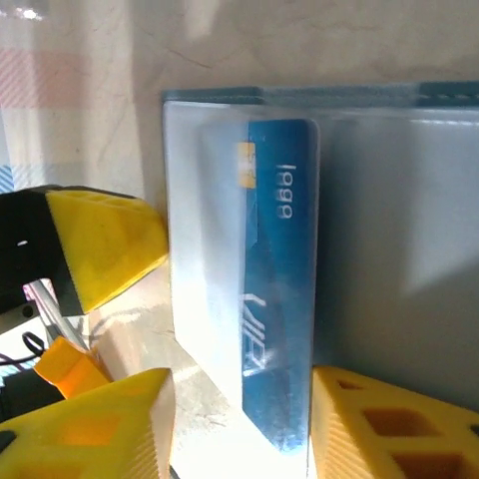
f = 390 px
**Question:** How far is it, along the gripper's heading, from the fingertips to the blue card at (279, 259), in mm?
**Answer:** 7 millimeters

